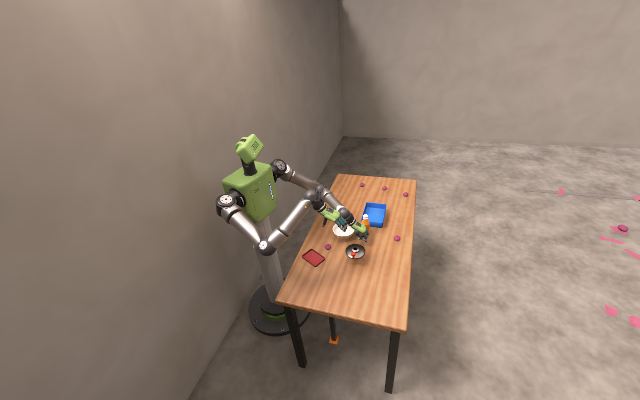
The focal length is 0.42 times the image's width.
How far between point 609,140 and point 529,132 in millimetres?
1026

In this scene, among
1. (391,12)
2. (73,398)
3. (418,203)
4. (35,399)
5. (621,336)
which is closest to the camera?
(35,399)

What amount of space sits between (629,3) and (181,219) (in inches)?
208.27

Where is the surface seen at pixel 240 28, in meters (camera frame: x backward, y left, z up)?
(-2.038, 0.570, 1.229)

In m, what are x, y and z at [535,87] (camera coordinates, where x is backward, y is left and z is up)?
(-4.032, -3.056, 1.596)

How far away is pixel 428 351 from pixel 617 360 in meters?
1.21

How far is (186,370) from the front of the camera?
1874 mm

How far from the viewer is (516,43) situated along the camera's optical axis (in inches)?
150.31

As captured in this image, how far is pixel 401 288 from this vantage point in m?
1.55

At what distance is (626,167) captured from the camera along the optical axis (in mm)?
3717

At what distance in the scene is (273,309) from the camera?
2.26 metres

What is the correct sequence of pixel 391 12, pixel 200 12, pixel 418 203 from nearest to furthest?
pixel 200 12
pixel 418 203
pixel 391 12

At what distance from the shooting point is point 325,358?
2.06 m

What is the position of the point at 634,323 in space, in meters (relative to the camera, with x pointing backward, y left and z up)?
(-2.068, -2.288, -0.898)

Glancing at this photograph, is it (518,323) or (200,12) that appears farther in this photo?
(518,323)

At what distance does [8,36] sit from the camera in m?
0.91

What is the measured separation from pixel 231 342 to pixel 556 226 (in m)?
3.33

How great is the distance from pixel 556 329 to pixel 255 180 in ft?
7.88

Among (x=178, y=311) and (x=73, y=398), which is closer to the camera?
(x=73, y=398)

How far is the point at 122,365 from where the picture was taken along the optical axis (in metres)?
1.42

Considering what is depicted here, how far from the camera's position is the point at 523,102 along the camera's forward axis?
4178 mm

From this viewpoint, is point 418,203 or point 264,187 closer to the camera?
point 264,187

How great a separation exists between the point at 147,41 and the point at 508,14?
4323 millimetres
